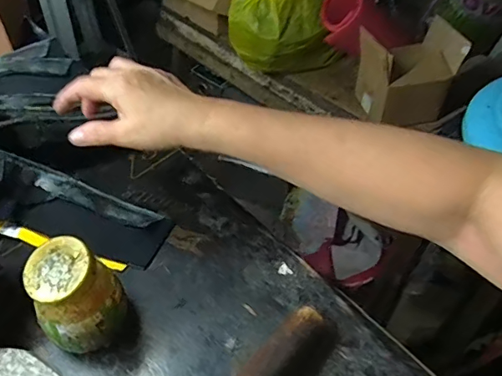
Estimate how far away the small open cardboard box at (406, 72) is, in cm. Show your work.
Endpoints: (360, 48), (471, 48)
True span ≈ 21.9 cm
Span in pixels = 471 - 360 = 111 px
Focal length ≈ 470 px
Distance from the camera = focal length × true span / span in pixels = 470 × 21.9 / 111 = 92.7 cm
